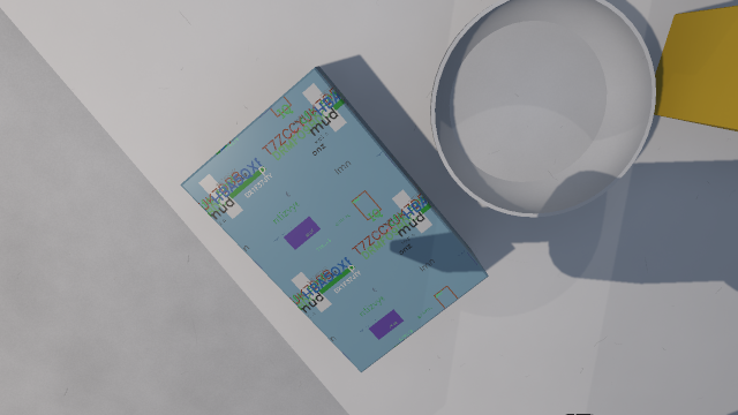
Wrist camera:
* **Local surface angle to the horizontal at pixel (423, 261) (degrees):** 0
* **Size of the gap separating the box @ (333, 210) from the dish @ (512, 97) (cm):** 1.5
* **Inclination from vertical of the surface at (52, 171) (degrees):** 90
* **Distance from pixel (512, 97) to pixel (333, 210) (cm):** 10.1
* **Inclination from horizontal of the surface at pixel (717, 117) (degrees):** 90
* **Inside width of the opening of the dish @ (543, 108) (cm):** 9.6
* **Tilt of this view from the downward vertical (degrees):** 15
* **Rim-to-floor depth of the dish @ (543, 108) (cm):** 2.1
